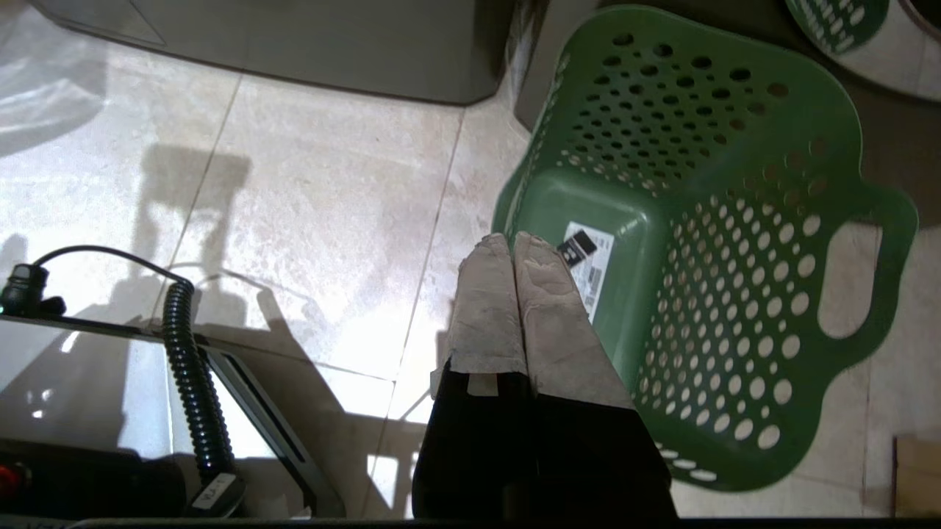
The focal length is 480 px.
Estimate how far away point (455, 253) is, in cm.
67.5
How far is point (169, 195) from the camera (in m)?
0.66
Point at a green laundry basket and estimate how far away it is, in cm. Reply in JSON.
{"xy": [694, 153], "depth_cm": 56.1}
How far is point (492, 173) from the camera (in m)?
0.70
